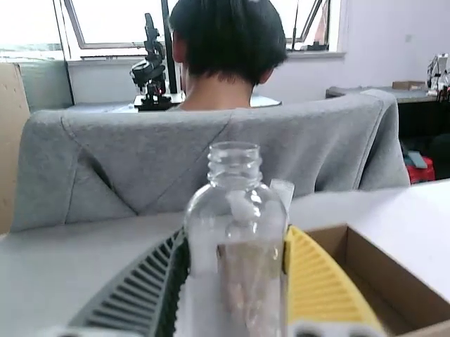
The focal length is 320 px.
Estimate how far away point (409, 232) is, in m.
0.423
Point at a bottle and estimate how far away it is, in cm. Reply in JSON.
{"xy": [235, 219], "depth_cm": 10.9}
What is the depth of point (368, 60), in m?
2.343
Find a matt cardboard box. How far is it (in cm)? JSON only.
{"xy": [15, 112], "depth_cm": 100.1}
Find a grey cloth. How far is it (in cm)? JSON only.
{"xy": [91, 166], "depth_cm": 37.2}
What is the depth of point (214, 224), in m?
0.111
